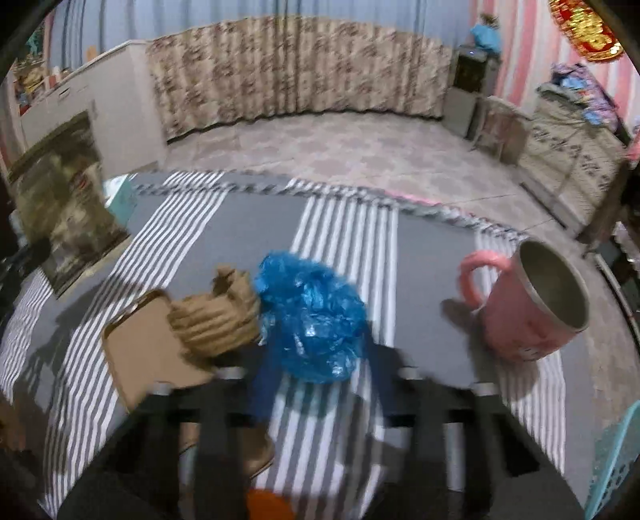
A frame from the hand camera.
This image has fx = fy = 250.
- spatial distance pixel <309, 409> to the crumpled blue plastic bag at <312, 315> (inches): 2.4
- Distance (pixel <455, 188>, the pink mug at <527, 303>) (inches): 54.9
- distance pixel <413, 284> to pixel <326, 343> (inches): 4.2
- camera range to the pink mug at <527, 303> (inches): 4.0
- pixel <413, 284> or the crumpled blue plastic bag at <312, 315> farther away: pixel <413, 284>
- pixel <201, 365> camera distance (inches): 5.3
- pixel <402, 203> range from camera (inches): 9.7
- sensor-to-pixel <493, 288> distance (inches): 5.6
